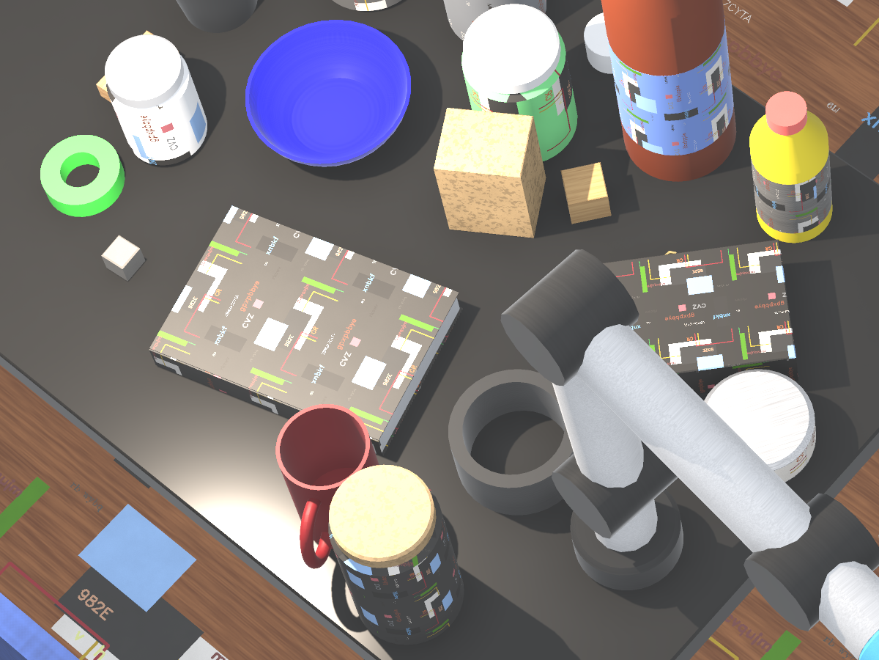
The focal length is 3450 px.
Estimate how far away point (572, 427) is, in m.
2.35
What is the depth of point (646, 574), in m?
2.50
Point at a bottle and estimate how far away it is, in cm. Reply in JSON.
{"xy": [791, 170], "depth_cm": 254.7}
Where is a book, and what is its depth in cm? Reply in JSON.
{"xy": [305, 325], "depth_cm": 263.3}
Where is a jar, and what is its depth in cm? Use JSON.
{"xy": [155, 100], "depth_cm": 266.2}
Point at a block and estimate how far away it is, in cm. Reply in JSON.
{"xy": [123, 258], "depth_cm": 268.7}
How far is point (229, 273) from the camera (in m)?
2.66
